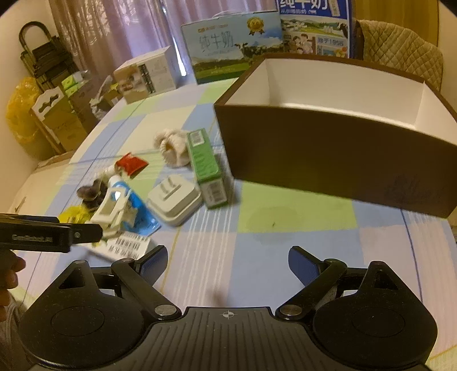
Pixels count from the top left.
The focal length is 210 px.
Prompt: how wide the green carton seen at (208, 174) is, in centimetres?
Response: The span of the green carton seen at (208, 174) from edge to edge is 3 centimetres.

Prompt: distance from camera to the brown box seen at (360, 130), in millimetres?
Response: The range from the camera to the brown box seen at (360, 130) is 173 millimetres.

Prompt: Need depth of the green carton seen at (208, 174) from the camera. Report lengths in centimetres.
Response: The depth of the green carton seen at (208, 174) is 24 centimetres.

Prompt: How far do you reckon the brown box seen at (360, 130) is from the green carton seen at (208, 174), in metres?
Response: Going straight from the brown box seen at (360, 130) to the green carton seen at (208, 174) covers 0.17 metres.

